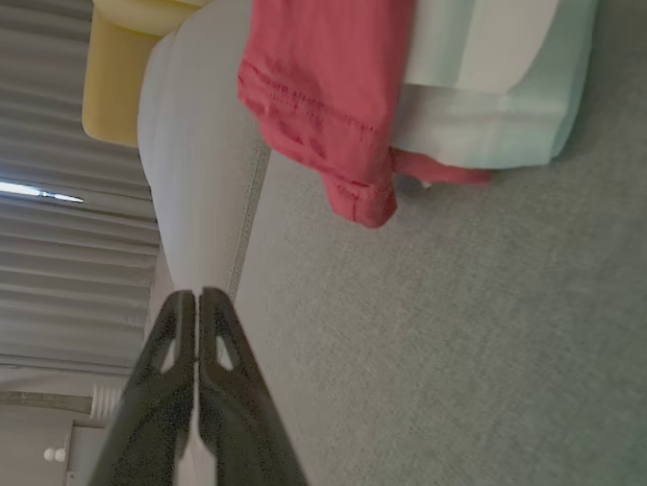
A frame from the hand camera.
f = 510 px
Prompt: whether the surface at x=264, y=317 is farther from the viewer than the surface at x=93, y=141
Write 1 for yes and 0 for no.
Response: 0

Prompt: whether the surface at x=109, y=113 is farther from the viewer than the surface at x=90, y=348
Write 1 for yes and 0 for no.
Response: 0

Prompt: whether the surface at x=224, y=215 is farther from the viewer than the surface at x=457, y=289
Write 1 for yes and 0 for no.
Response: 1

